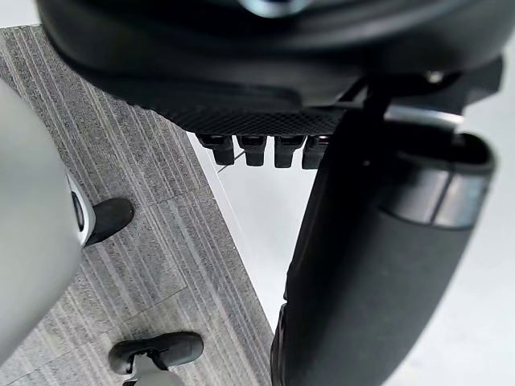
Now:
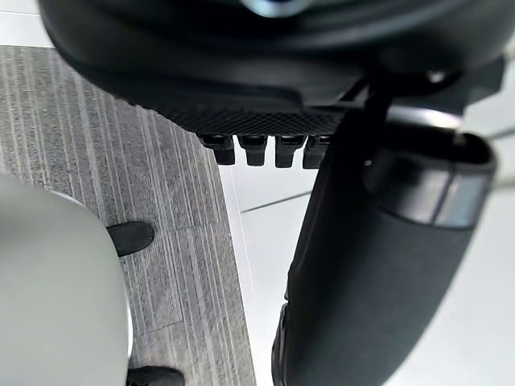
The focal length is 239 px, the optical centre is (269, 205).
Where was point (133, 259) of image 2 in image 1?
[122, 239]
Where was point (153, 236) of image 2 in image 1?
[133, 212]
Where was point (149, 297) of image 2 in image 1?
[148, 272]
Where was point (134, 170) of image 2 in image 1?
[96, 150]
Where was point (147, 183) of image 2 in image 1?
[114, 161]
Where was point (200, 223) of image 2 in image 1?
[181, 192]
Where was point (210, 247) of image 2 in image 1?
[196, 214]
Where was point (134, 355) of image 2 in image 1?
[148, 326]
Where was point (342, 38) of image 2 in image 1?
on the gripper
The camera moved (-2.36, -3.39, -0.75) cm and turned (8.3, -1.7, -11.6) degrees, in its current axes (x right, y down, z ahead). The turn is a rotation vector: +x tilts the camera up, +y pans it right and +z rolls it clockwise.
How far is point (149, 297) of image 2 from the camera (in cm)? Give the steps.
In image 1: (148, 272)
Lens distortion: small
Corrected for the turn = (148, 272) rotated by (-8.3, 1.7, 11.6) degrees = (137, 283)
Parallax in y = 283 - 297 = -14 px
Pixels from centre = 283 - 205 = 78 px
Depth = (focal length · move down - pixels from centre · move ahead) / parallax = (239 · (-3.39) - 78 · (-0.75)) / (-14) = (-810.21 - (-58.5)) / (-14) = -751.71 / (-14) = 53.7 cm
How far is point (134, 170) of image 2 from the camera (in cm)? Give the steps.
In image 1: (96, 150)
Lens distortion: small
Corrected for the turn = (96, 150) rotated by (-8.3, 1.7, 11.6) degrees = (122, 155)
Parallax in y = 155 - 170 = -15 px
Pixels from centre = 155 - 205 = -50 px
Depth = (focal length · move down - pixels from centre · move ahead) / parallax = (239 · (-3.39) - (-50) · (-0.75)) / (-15) = (-810.21 - 37.5) / (-15) = -847.71 / (-15) = 56.5 cm
